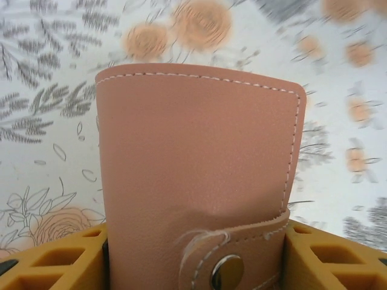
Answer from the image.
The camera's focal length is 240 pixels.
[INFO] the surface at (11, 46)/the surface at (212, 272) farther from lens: the surface at (11, 46)
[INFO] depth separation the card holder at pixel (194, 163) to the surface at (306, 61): 4.2 inches
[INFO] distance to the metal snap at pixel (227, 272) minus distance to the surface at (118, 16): -4.1 inches
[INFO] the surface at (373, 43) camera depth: 6.8 inches
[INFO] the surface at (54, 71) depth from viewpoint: 6.3 inches
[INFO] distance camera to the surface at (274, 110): 2.7 inches
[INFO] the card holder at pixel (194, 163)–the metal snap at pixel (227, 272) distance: 1.2 inches
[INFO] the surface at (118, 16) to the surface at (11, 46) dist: 3.0 inches
